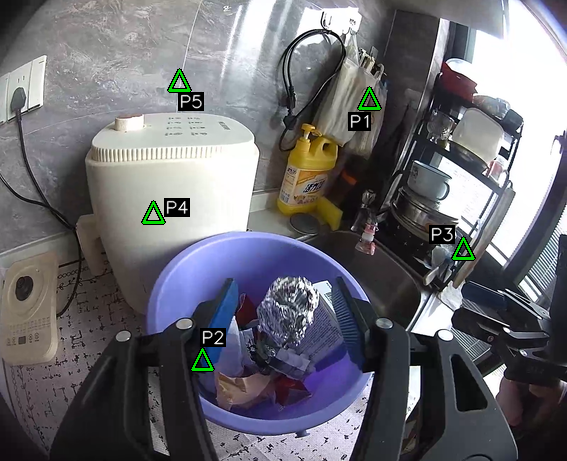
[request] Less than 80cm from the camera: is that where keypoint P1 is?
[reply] Yes
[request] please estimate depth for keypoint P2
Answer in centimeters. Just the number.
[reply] 6.4
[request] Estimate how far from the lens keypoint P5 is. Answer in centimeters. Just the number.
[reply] 28.0
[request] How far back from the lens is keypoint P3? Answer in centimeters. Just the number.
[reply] 53.6
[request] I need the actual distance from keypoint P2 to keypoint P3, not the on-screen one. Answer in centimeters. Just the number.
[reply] 78.4
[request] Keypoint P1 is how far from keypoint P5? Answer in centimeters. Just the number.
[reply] 44.8
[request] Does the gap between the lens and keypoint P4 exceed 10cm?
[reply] Yes
